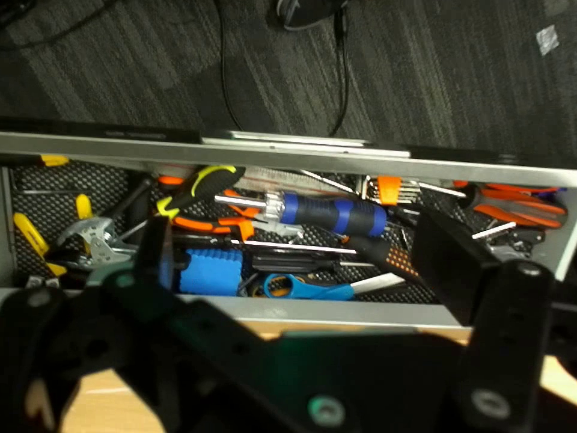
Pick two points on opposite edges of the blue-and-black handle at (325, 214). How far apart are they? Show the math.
True size ≈ 18.3 cm
Edges: (225, 203), (386, 221)
Apparent size = √((386 − 225)² + (221 − 203)²) = 162 px
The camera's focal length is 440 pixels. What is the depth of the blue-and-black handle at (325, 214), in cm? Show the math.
Distance = focal length × true size / apparent size = 440 × 18.3 / 162 = 49.7 cm
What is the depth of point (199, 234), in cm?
52.1
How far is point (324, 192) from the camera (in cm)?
51.0
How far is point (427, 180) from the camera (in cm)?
51.1
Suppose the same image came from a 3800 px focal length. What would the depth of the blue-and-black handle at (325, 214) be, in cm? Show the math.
Distance = focal length × true size / apparent size = 3800 × 18.3 / 162 = 429.3 cm
